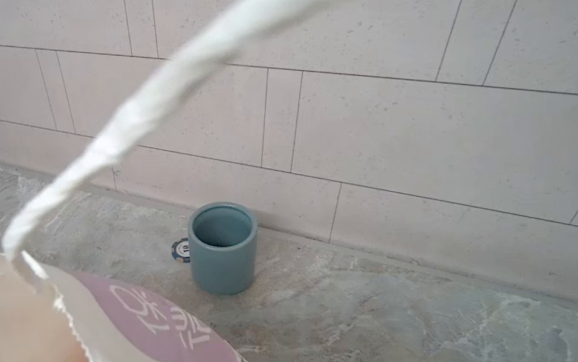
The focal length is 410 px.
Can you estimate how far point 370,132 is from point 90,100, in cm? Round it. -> 37
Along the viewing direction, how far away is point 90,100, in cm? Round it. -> 54
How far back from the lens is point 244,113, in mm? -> 510
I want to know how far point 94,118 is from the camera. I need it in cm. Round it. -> 56
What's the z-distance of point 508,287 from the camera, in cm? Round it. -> 53
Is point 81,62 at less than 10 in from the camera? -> No
